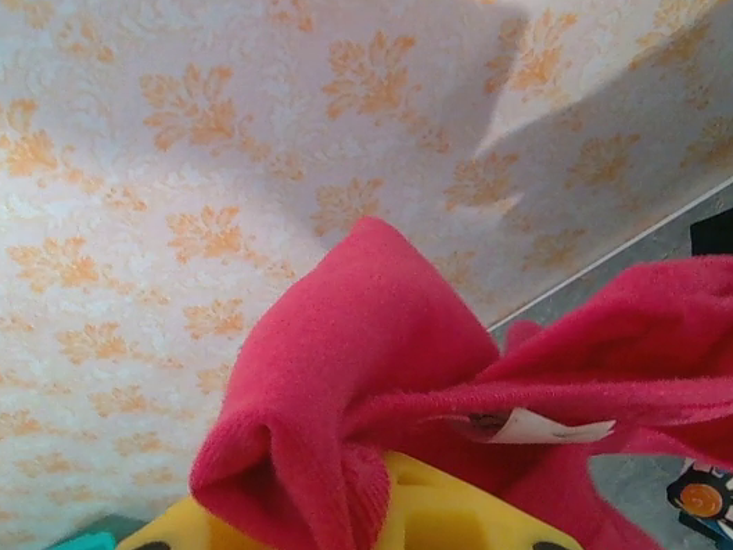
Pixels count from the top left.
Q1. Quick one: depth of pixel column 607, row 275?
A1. Approximately 46.3 cm.

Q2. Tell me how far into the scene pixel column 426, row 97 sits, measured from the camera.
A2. The depth is 30.9 cm.

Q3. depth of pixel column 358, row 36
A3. Pixel column 358, row 36 sits about 26.9 cm away.

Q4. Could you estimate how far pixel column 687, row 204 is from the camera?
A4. Maybe 44.0 cm.

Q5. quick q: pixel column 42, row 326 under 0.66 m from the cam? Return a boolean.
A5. True

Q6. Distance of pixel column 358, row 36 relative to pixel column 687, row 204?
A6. ~31.8 cm

